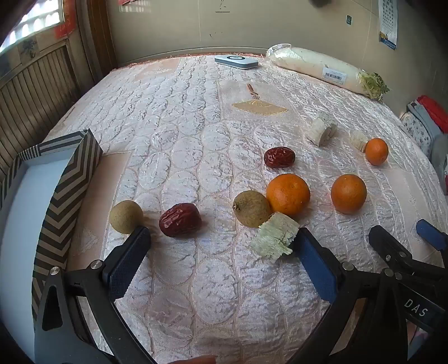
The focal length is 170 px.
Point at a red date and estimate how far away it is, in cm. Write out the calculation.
Position in the image: (279, 157)
Edge pixels: (279, 146), (279, 167)
Size in pixels = 167 - 146 = 21 px
Physical size ≈ 1.8 cm
Depth = focal length * physical size / size in pixels = 170 * 1.8 / 21 = 14.6 cm
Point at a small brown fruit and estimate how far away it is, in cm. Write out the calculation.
Position in the image: (251, 206)
Edge pixels: (237, 218), (265, 198)
Size in pixels = sqrt((265 - 237)^2 + (218 - 198)^2) = 34 px
Physical size ≈ 2.2 cm
Depth = focal length * physical size / size in pixels = 170 * 2.2 / 34 = 11.0 cm
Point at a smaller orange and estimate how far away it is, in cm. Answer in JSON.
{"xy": [288, 195], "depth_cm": 10.4}
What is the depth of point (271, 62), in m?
0.347
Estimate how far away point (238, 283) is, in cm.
9.3
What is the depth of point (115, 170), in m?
0.146
